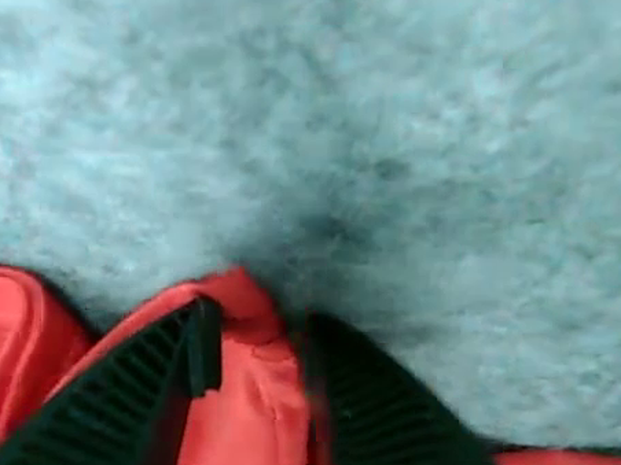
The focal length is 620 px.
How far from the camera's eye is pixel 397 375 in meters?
0.109

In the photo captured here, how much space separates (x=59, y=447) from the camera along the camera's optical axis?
8.6 cm

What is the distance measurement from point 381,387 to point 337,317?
0.036 metres

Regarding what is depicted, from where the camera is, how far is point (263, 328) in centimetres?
13.5

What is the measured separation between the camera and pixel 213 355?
12.3 cm

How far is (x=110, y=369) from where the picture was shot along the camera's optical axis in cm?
10.4

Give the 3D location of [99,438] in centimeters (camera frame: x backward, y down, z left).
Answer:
(-9.0, 3.0, 3.1)

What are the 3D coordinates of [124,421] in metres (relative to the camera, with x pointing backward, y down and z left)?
(-0.093, 0.029, 0.028)

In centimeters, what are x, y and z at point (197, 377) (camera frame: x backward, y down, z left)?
(-12.0, 2.8, 2.2)

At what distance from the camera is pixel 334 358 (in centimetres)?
11.4

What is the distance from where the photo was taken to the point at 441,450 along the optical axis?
9.1cm

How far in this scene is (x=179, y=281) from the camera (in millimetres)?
137

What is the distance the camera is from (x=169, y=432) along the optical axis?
0.344 feet
